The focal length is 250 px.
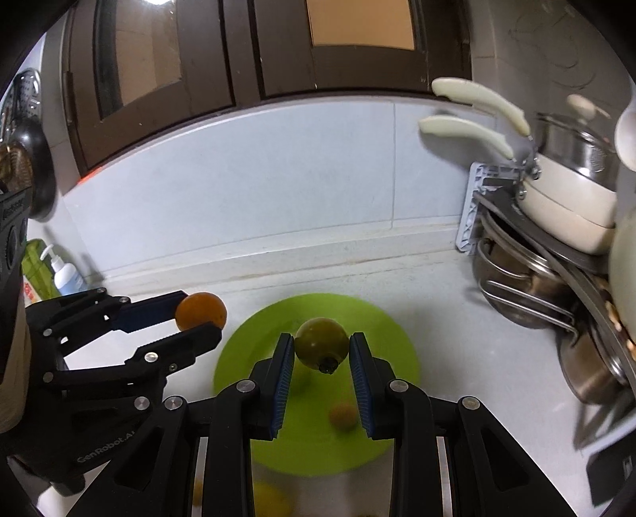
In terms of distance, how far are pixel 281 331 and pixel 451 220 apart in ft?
1.087

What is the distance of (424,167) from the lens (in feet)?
1.034

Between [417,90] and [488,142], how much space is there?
15.7 centimetres

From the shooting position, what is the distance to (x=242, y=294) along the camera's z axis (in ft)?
1.199

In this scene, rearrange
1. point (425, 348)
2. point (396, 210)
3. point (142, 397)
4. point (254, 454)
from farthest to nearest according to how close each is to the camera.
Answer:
point (396, 210) → point (425, 348) → point (254, 454) → point (142, 397)

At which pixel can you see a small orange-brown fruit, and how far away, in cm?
(342, 416), 19.2 cm

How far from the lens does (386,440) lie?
175mm

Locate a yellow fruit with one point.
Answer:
(270, 499)

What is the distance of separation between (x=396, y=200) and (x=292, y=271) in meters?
0.198

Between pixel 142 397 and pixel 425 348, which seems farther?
pixel 425 348

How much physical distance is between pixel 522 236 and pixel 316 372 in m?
0.290

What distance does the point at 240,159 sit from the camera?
0.935 feet

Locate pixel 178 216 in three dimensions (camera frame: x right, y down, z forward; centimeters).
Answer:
(-22.0, -8.6, 32.2)

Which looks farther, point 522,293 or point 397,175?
point 397,175

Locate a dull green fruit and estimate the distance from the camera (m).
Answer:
(321,343), 0.115 m

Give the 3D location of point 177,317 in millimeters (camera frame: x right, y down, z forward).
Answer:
(-94, 29, 137)

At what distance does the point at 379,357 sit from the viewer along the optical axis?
25.1 centimetres

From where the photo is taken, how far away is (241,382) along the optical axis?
0.078m

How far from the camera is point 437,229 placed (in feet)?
1.228

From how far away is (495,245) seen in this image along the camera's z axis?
10.30 inches
